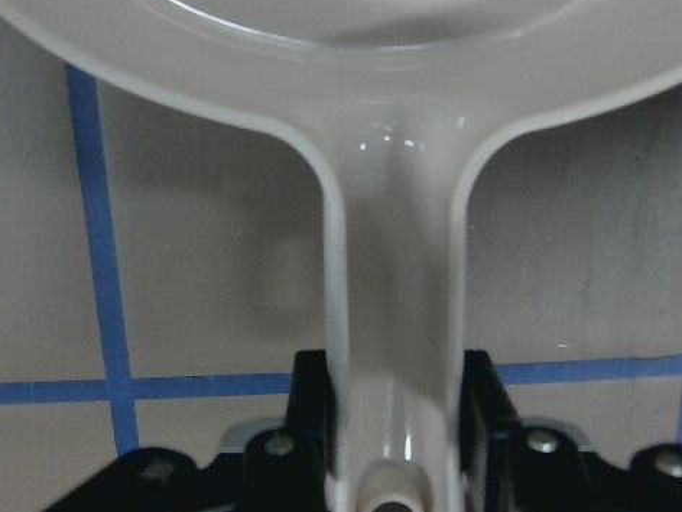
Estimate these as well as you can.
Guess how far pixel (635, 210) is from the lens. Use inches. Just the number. 10.2
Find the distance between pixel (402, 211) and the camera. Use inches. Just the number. 6.2
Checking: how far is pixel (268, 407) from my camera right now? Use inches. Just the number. 11.1
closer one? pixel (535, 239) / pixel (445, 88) pixel (445, 88)
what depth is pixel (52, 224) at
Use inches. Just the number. 9.9
